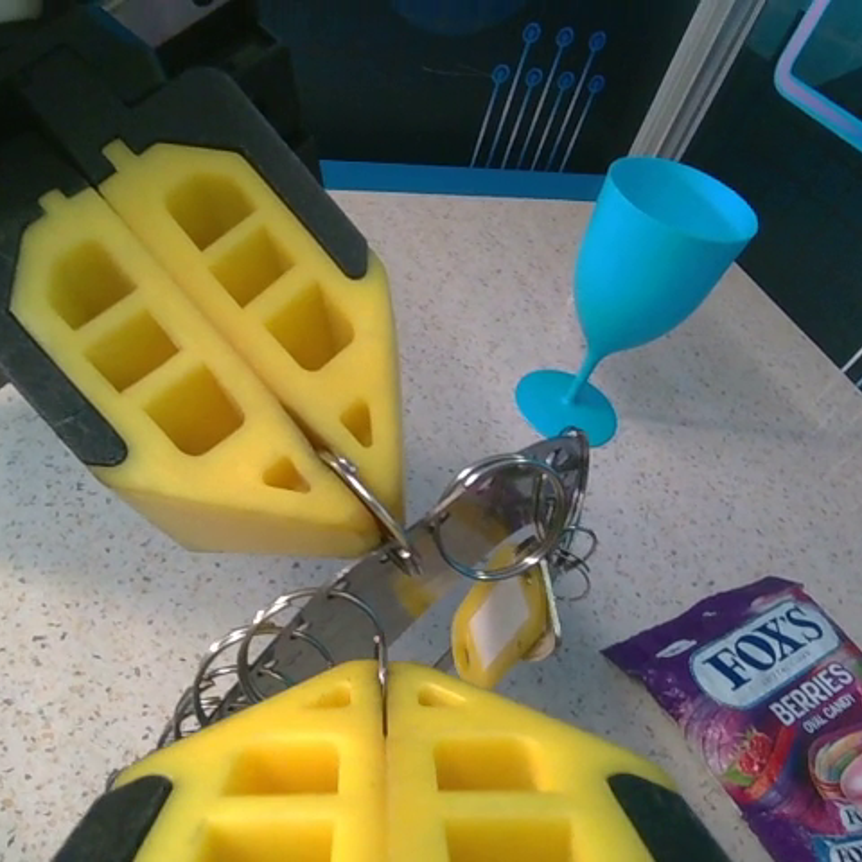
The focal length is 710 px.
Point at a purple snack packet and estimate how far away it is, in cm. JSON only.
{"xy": [830, 764], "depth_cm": 31.9}
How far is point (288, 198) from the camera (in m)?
0.103
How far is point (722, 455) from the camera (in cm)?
49.8
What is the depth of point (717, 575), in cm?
42.1
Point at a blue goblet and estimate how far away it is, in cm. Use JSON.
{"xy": [667, 232], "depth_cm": 34.6}
